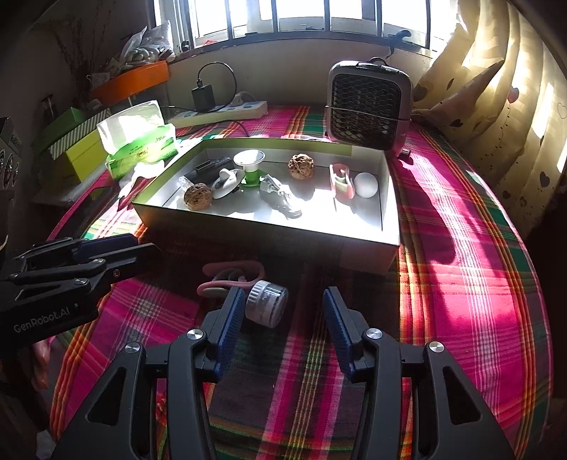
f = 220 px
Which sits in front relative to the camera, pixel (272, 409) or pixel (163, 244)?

pixel (272, 409)

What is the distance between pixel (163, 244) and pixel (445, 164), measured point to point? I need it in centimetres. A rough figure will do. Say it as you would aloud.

forty-one centimetres

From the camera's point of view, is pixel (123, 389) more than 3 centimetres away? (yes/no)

yes

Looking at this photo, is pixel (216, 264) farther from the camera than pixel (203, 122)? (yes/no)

no

